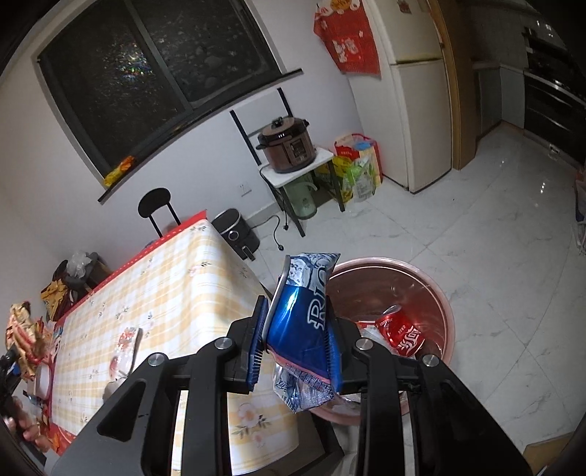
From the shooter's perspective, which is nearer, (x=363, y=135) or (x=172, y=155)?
(x=172, y=155)

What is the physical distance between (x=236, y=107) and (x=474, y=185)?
1708 mm

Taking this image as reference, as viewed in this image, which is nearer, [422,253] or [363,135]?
[422,253]

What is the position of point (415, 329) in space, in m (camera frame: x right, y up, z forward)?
(0.224, -0.155, 0.344)

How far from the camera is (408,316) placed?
1.179 ft

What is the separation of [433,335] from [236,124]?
1.439m

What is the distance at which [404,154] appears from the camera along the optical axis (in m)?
1.191

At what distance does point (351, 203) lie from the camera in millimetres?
1525

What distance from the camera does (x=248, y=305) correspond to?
0.413 metres

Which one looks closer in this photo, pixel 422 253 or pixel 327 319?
pixel 327 319

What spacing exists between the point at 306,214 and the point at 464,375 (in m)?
1.354

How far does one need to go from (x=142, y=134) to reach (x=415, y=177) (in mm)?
1804

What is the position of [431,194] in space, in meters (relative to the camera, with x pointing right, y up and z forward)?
(0.951, 0.334, 1.295)

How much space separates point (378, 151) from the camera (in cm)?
143.7

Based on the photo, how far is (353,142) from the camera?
1486 millimetres

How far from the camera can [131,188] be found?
1.174 metres

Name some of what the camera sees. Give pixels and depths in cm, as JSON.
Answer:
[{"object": "red basin", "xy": [440, 293], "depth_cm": 27.1}, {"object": "red can", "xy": [401, 333], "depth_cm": 34.5}, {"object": "blue snack wrapper", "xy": [304, 322], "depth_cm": 9.4}]

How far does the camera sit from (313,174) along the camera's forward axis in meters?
1.570
